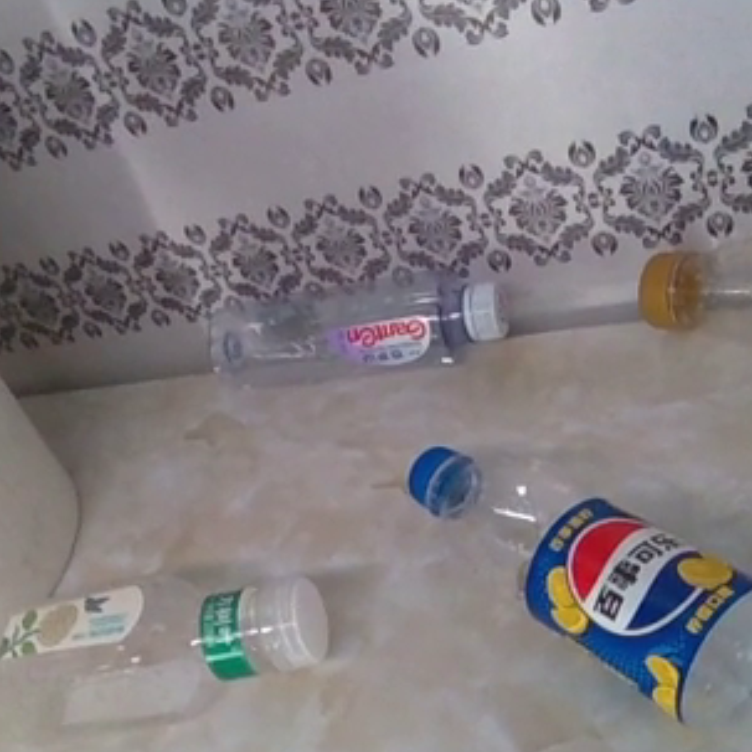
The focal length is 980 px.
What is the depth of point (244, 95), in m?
0.53
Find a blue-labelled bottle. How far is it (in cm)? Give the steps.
Location: (728, 649)
Edge pixels: (624, 676), (691, 546)
Size in the image = √((691 - 624)² + (676 - 546)²) = 146 px
Actual size ≈ 5.3 cm
Distance from the camera = focal length × actual size / size in the image = 980 × 5.3 / 146 = 35.6 cm
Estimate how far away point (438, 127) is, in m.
0.51
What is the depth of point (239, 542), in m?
0.54
